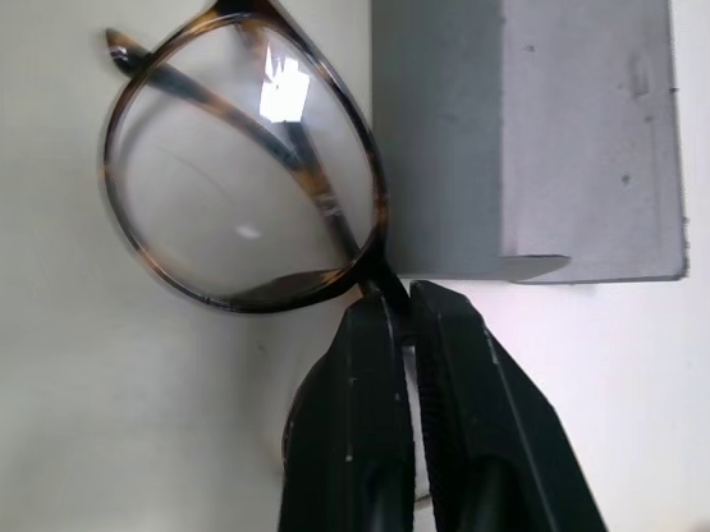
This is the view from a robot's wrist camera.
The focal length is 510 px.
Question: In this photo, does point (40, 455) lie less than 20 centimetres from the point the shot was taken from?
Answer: yes

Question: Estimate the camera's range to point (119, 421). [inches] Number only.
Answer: 3.5

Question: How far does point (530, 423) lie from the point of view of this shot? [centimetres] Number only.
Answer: 6.3

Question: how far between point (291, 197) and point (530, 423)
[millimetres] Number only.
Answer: 68

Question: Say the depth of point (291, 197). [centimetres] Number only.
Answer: 11.0

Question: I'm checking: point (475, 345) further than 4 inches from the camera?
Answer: no

